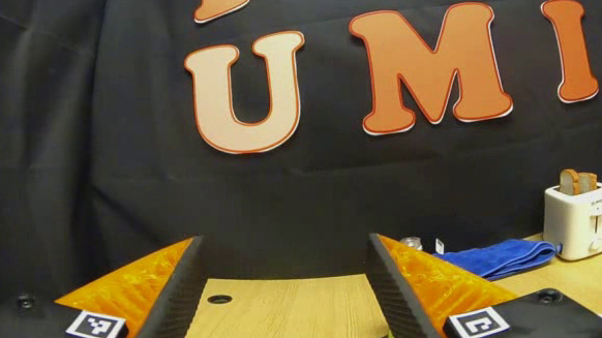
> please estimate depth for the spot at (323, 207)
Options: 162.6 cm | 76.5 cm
76.5 cm
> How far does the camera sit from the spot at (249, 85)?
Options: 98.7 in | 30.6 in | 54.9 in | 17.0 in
30.6 in
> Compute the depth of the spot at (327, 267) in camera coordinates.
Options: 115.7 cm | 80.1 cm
80.1 cm
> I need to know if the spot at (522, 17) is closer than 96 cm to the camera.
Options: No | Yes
Yes
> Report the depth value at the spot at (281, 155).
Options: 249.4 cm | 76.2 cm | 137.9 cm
76.2 cm
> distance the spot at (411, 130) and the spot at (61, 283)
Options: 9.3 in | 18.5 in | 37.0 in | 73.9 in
37.0 in
